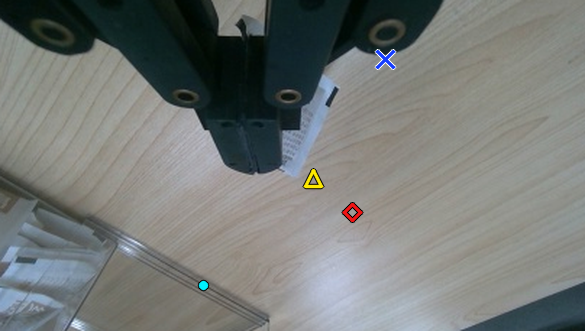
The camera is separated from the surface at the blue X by 167mm.
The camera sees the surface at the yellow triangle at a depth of 211mm.
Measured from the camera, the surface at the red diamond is 227mm away.
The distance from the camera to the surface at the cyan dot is 272mm.
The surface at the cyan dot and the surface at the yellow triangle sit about 146mm from each other.
